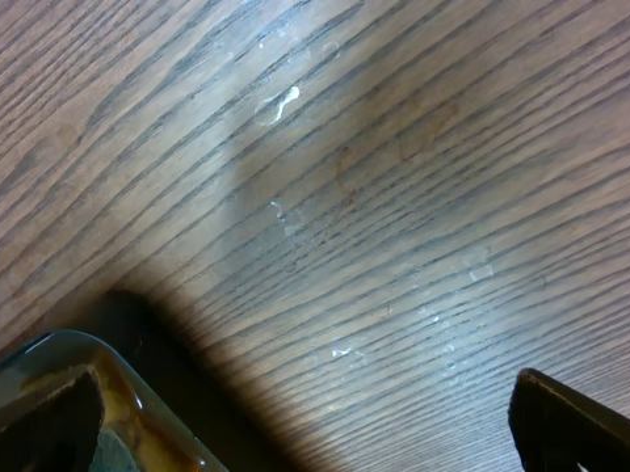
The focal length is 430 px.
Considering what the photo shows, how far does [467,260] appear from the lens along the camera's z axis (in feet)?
0.630

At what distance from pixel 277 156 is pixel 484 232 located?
0.096 meters

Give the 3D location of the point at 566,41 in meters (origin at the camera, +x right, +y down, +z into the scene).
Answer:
(0.093, -0.072, 0.157)

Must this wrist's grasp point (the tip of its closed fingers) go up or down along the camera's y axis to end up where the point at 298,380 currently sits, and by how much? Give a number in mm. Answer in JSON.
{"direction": "down", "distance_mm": 41}

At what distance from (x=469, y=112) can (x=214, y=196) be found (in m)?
0.111

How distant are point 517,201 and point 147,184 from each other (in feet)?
0.524

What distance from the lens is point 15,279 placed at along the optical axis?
0.208m

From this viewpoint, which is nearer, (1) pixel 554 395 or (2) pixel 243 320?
(1) pixel 554 395

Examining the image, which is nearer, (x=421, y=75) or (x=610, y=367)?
(x=421, y=75)

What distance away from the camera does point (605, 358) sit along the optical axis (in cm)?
20.7

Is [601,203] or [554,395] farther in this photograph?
[601,203]

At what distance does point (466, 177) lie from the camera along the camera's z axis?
0.178 meters

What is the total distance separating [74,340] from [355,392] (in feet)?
0.446

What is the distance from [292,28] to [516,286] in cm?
14.7

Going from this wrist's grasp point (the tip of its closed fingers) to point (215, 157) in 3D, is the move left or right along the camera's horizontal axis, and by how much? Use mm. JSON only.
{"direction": "left", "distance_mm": 40}

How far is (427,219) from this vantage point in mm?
186

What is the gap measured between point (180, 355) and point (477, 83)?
0.182 meters

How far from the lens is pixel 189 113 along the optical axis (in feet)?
0.570

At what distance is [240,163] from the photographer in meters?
0.181

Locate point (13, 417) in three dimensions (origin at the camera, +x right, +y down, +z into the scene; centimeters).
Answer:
(-4.9, 3.0, 6.8)

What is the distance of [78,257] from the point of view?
0.202 meters

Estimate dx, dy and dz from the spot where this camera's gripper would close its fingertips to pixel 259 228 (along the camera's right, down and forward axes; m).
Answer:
(-0.023, -0.038, 0.096)

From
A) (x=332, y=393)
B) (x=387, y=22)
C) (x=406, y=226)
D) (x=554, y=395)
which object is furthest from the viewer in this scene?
(x=332, y=393)

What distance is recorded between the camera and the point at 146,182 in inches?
7.32

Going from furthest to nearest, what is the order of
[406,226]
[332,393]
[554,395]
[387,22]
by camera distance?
1. [332,393]
2. [406,226]
3. [387,22]
4. [554,395]

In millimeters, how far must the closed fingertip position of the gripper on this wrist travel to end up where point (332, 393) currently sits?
139

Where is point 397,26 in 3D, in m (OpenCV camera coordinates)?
(0.031, -0.078, 0.159)
